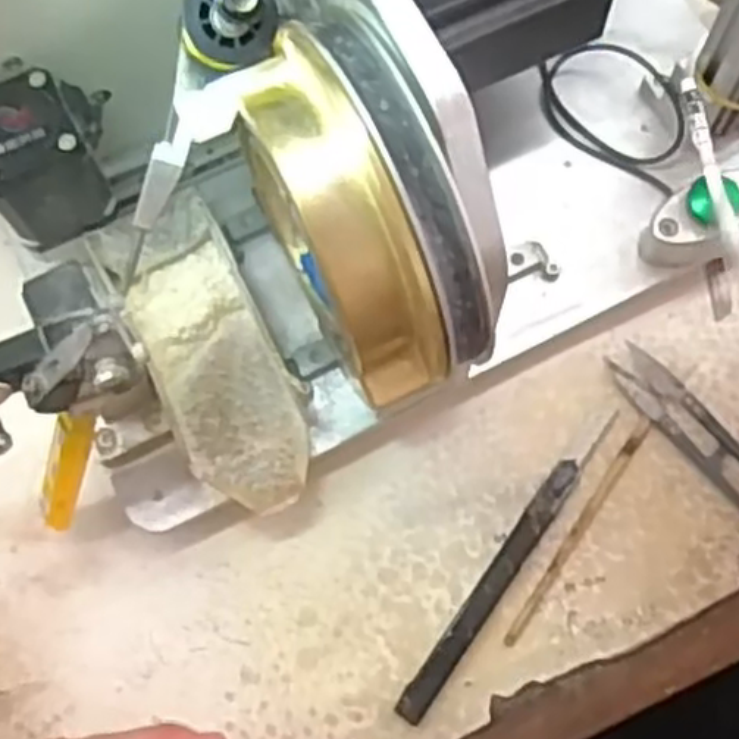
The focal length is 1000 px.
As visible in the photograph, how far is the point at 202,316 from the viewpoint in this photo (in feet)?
1.426

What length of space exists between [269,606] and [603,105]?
11.10 inches

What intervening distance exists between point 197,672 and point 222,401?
0.369 feet

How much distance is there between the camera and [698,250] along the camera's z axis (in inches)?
17.78

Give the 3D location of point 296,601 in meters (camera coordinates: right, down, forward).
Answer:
(-0.031, 0.099, 0.433)

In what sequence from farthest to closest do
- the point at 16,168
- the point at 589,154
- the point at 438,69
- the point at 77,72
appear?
the point at 589,154 > the point at 77,72 > the point at 16,168 > the point at 438,69

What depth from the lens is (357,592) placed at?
0.432 metres

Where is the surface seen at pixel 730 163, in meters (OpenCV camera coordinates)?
(0.173, -0.098, 0.466)

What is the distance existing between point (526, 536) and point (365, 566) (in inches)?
2.79

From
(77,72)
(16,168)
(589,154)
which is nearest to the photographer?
(16,168)

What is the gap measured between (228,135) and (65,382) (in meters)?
0.098

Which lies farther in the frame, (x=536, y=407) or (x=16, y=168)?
(x=536, y=407)

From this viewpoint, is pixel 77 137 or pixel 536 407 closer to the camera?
pixel 77 137

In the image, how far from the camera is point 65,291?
1.115 feet

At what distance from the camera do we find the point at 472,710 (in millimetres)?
418

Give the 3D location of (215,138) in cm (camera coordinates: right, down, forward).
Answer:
(-4.7, -7.0, 30.2)

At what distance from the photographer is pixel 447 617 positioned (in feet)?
1.410

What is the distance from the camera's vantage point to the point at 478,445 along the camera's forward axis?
0.449 meters

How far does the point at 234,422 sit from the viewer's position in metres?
0.432

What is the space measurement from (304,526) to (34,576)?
116 millimetres

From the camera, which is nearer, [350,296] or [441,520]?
[350,296]

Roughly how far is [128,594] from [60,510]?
5.2 centimetres

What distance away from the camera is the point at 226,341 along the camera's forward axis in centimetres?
44.6
